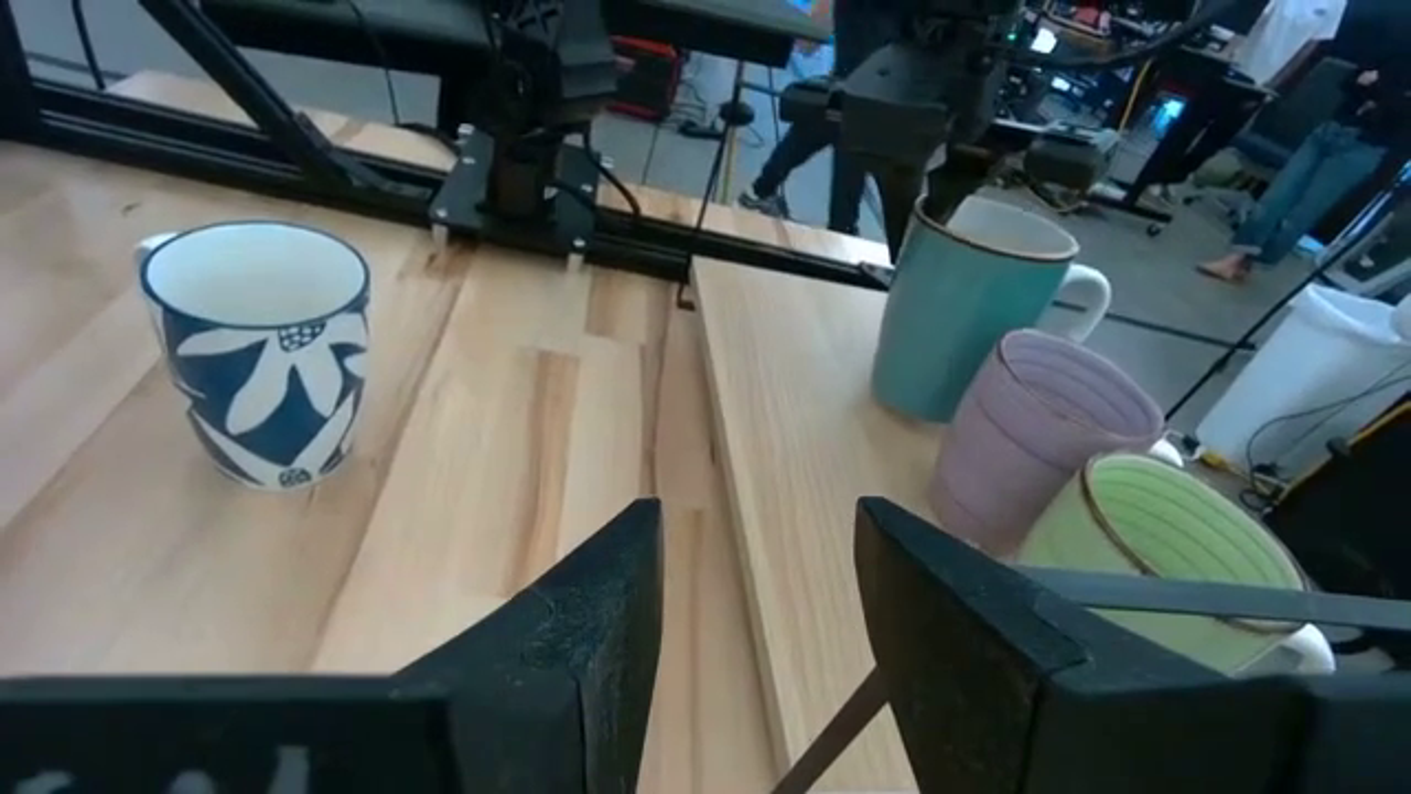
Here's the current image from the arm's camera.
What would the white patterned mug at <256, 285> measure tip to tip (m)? 0.128
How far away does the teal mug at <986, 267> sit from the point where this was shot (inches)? 15.0
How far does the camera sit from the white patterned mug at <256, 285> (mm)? 336
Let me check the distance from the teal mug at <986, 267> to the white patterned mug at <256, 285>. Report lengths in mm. 367
